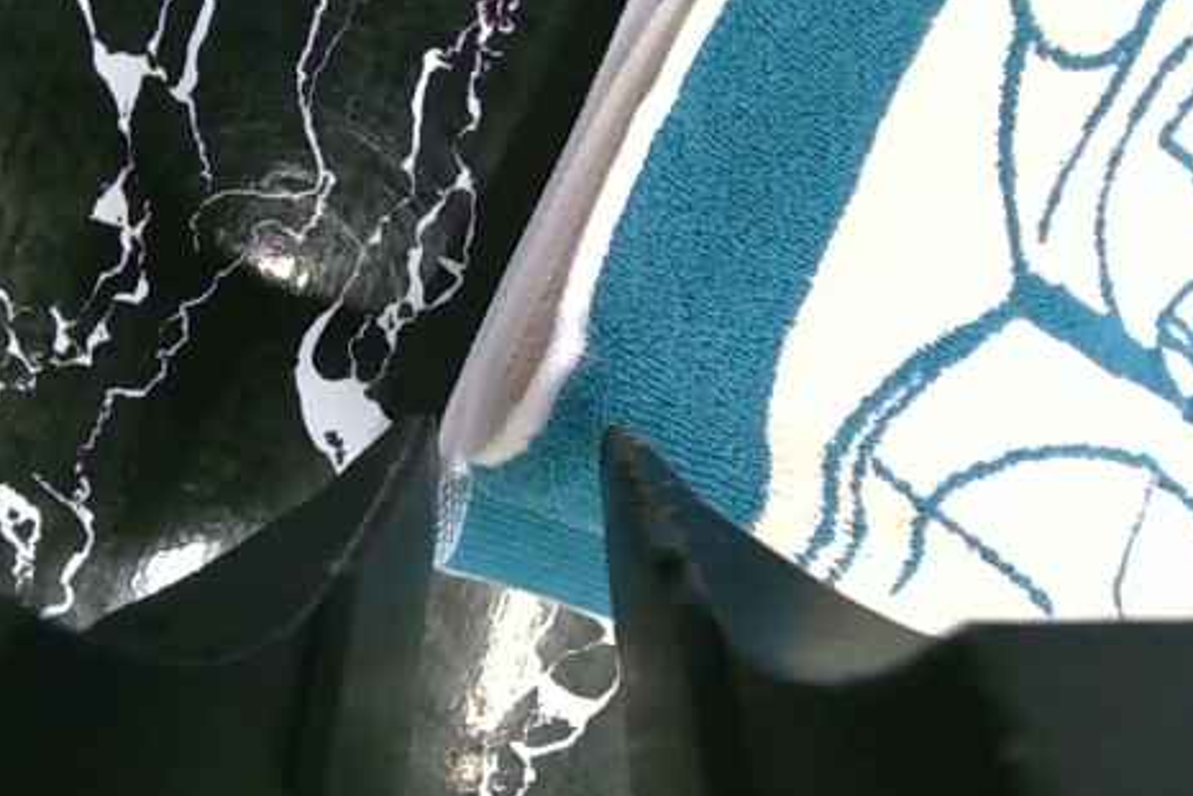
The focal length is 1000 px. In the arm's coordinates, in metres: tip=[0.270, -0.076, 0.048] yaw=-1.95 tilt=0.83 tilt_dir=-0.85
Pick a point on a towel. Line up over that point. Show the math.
Towel: pixel (940, 216)
Where the gripper would land: (480, 434)
Gap right in the image ≈ 0.102 m
Gap up in the image ≈ 0.035 m
Image right, in the arm's axes = (cos(yaw), sin(yaw)) = (cos(-1.95), sin(-1.95)) = (-0.370, -0.929)
Image up, in the arm's axes = (-sin(yaw), cos(yaw)) = (0.929, -0.370)
Move = gap right × image right + gap up × image up = 0.102 × (-0.370, -0.929) + 0.035 × (0.929, -0.370) = (-0.005, -0.108) m
New position = tip + move = (0.270, -0.076) + (-0.005, -0.108) = (0.265, -0.184) m
Length of the move = √((-0.005)² + (-0.108)²) = 0.108 m
Lined up before moving (within 0.02 m)? 0.108 ≥ 0.02, so no
